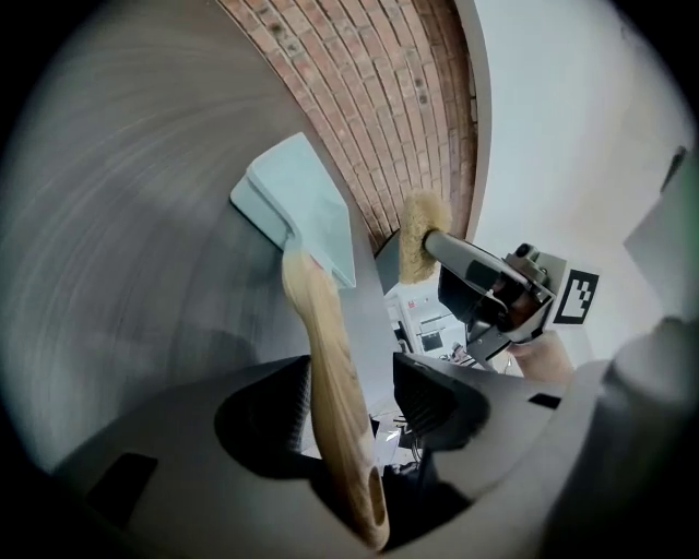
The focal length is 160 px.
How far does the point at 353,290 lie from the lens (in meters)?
0.31

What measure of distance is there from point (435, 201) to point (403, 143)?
0.69 m

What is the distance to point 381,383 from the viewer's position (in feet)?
0.93

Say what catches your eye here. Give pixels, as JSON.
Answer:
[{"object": "handle", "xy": [333, 372]}]

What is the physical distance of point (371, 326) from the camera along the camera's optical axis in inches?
13.81

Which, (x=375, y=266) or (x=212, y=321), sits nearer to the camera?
(x=212, y=321)

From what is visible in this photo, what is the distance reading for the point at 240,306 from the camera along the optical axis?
0.280ft

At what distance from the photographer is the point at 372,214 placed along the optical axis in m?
0.90

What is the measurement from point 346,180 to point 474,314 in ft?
2.47

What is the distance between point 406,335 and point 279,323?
1211mm

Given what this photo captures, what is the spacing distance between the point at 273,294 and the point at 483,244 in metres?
1.47

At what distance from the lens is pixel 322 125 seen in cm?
48.1

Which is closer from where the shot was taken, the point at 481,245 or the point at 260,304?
the point at 260,304

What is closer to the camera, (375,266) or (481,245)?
(375,266)

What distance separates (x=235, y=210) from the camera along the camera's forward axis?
0.10 m

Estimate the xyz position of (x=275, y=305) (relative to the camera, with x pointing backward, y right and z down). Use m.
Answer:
(-0.114, -0.057, 0.021)

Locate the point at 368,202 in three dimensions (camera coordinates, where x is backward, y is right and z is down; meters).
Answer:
(-0.827, 0.082, -0.397)

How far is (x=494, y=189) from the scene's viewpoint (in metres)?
0.66
